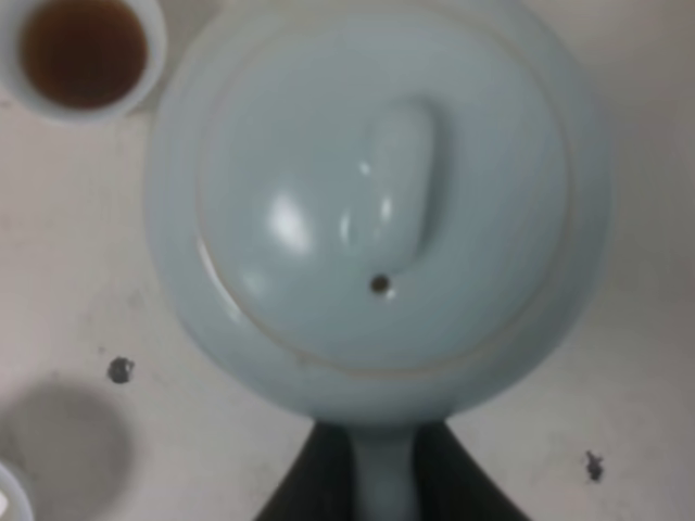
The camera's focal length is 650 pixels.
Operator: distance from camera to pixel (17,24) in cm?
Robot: Approx. 22.1 cm
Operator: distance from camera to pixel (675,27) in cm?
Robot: Approx. 28.8 cm
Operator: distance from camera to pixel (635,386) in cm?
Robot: Approx. 27.0 cm
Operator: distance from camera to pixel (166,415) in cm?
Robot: Approx. 24.8 cm
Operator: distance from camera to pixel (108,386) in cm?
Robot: Approx. 24.7 cm
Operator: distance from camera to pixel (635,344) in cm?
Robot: Approx. 27.2 cm
